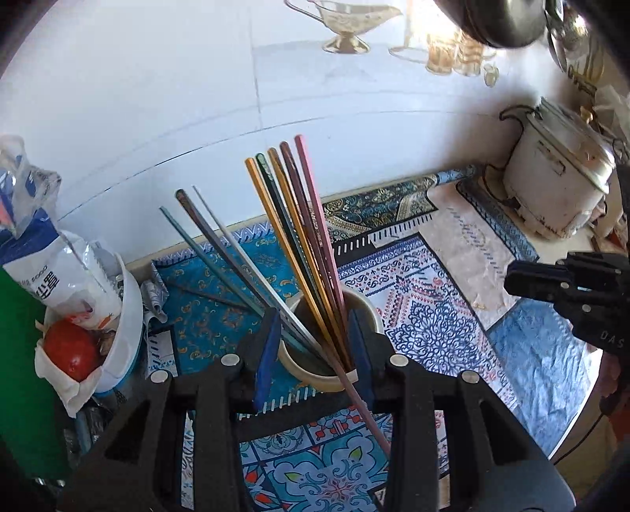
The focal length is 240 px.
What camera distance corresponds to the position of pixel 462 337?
0.901 ft

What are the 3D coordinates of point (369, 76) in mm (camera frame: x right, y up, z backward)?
(63, 207, -223)

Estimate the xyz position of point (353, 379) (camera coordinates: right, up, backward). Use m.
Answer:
(0.031, -0.102, -0.176)

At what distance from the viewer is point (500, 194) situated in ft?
1.363

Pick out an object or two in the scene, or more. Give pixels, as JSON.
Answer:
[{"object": "tomato", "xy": [70, 350]}, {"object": "white cooker", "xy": [551, 189]}]

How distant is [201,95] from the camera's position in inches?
7.06

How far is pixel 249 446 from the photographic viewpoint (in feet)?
0.670

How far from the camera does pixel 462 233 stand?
377 mm

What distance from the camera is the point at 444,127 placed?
320mm

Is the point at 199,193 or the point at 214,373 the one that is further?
the point at 199,193

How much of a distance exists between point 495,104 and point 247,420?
0.646m

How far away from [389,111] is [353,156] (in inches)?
3.25

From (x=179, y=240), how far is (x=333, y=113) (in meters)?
0.267

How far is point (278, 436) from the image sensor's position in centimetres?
21.4

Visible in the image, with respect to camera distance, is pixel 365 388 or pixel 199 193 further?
pixel 199 193

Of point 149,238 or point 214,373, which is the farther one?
point 149,238

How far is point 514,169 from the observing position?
0.390 meters

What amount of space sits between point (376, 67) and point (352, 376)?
321 millimetres
